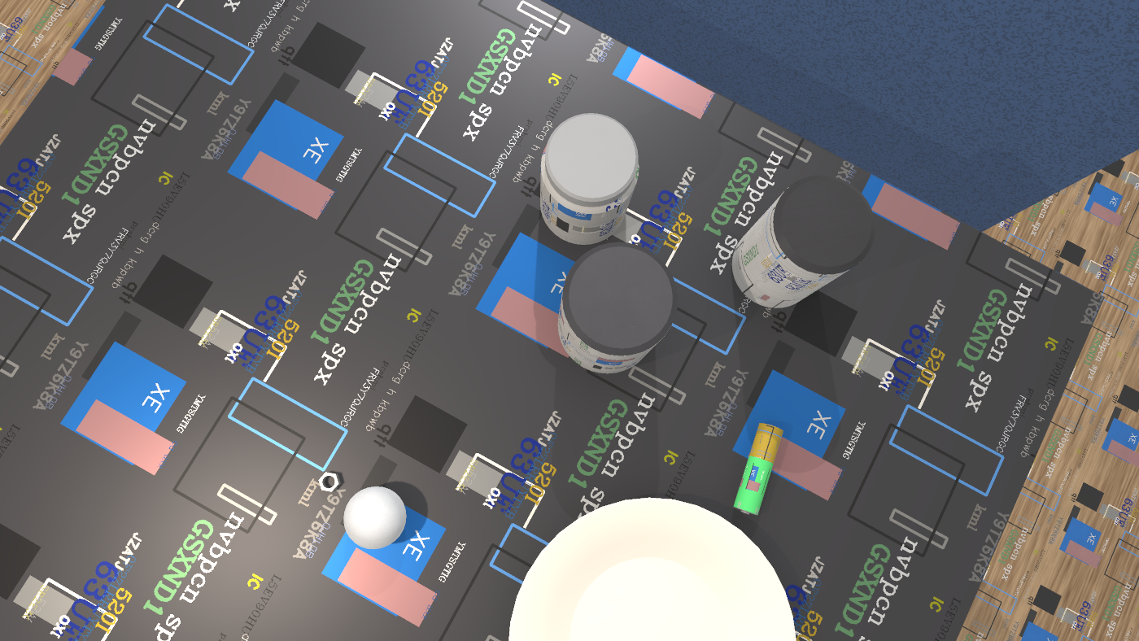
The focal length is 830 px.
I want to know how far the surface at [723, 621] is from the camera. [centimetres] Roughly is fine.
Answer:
Maybe 60 cm.
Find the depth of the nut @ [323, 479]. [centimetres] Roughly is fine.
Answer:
The nut @ [323, 479] sits about 60 cm away.
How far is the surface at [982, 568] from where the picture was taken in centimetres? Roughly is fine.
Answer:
I'd estimate 62 cm.
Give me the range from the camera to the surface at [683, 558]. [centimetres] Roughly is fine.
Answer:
The depth is 60 cm.
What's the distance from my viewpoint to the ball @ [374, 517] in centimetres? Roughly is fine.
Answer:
Maybe 56 cm.
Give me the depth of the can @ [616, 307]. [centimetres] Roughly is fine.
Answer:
It's 53 cm away.
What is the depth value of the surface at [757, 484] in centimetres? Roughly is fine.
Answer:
The depth is 60 cm.
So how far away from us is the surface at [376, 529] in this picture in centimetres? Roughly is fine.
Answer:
56 cm from the camera.
